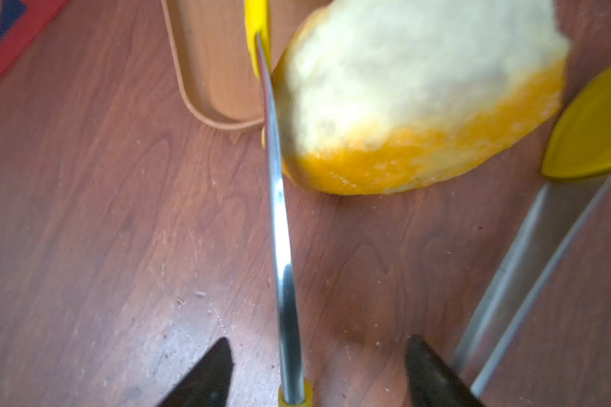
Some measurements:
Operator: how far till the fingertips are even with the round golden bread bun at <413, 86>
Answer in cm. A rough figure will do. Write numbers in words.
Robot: three centimetres
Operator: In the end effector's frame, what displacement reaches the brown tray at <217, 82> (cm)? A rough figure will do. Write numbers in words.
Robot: left seven centimetres / up nine centimetres / forward eleven centimetres
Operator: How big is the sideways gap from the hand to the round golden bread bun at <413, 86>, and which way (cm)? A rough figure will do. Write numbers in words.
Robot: right three centimetres
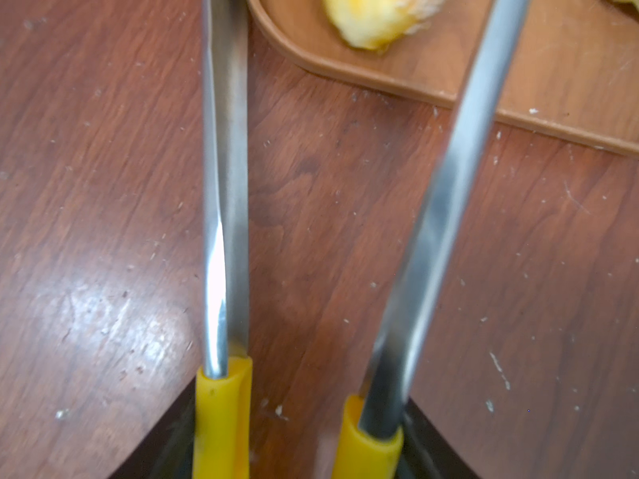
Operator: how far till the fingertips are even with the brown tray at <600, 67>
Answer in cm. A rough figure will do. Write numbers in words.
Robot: nine centimetres
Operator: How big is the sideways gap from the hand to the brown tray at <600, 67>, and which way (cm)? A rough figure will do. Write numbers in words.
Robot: right fifteen centimetres
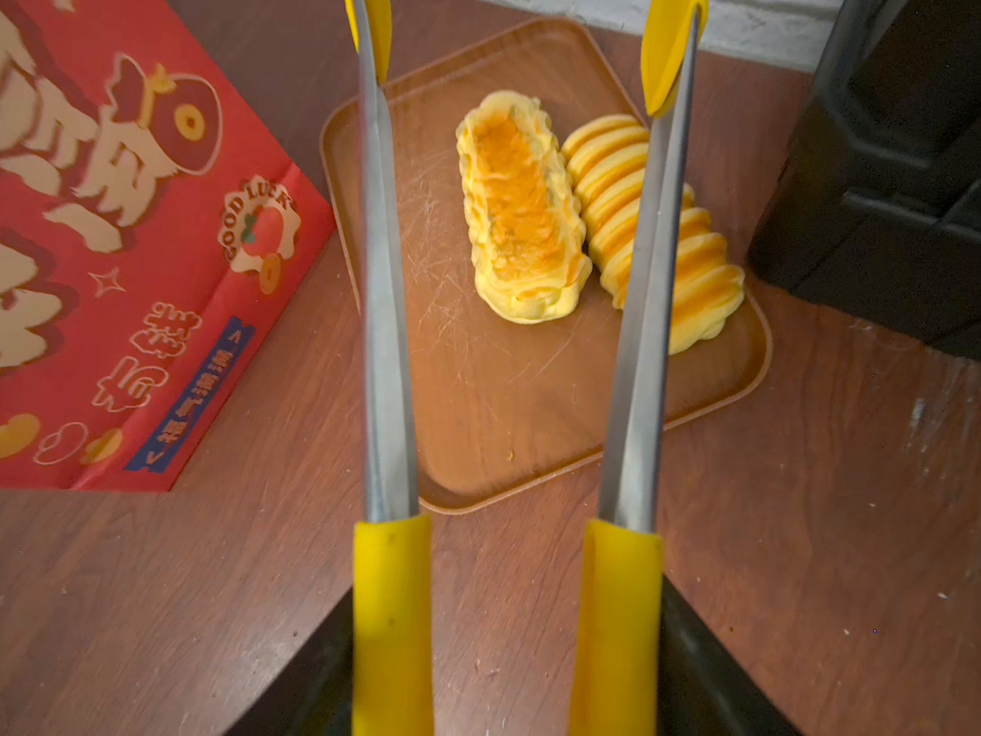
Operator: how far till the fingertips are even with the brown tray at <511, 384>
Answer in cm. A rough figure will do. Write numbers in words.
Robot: sixteen centimetres
